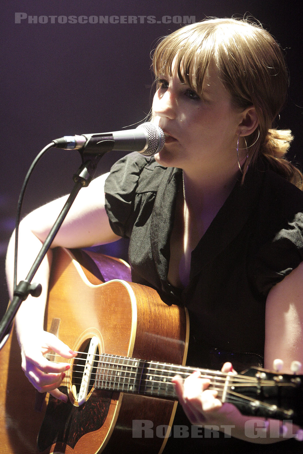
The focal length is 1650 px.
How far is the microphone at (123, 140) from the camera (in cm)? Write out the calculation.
Edge pixels: (52, 141), (165, 140)
Physical size across the line of sight ≈ 16.6 cm
Size in the image = √((165 - 52)² + (141 - 140)²) = 113 px
Depth = focal length · physical size / size in the image = 1650 · 16.6 / 113 = 242.4 cm
